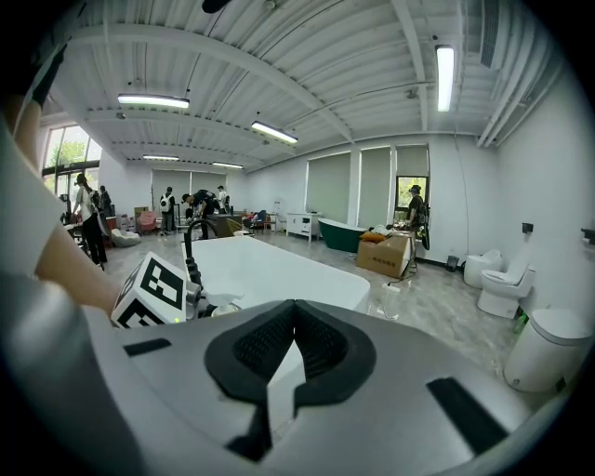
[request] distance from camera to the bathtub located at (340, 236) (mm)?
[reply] The depth is 3038 millimetres.
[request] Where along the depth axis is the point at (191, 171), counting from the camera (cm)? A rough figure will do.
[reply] I'd say 400 centimetres.
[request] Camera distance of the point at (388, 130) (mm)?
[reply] The point at (388, 130) sits about 2313 millimetres away.
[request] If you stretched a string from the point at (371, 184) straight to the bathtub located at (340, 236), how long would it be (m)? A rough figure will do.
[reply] Roughly 1.52 metres in a straight line.
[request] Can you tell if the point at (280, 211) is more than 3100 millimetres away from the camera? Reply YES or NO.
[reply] YES
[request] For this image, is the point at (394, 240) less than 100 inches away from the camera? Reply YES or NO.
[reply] YES
